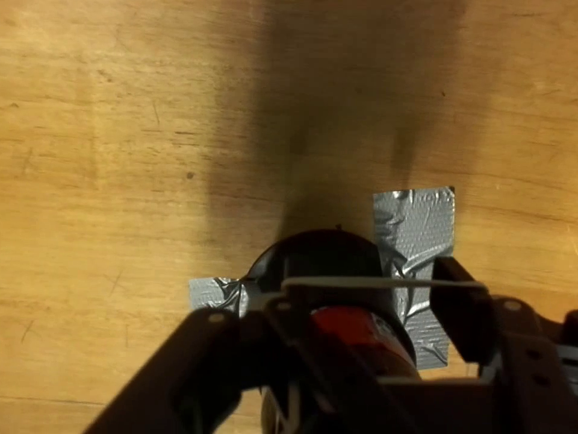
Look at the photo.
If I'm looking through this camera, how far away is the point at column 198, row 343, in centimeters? 10.5 centimeters
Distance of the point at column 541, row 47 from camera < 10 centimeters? No
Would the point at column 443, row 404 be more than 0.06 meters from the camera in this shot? Yes
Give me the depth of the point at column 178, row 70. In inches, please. 9.4 inches
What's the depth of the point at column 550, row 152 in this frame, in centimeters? 25.7 centimeters
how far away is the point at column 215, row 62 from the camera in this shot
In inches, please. 9.3 inches
